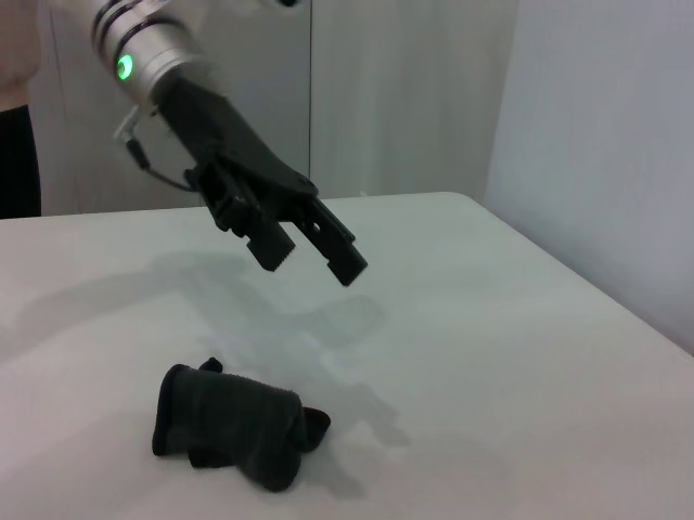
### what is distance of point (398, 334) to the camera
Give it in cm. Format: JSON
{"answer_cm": 55}

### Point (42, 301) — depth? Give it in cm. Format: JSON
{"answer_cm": 56}

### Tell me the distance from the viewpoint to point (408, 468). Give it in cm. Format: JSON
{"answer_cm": 41}

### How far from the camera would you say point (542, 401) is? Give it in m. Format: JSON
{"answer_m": 0.49}

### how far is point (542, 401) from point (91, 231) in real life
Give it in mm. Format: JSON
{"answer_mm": 475}

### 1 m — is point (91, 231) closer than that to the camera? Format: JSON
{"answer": true}

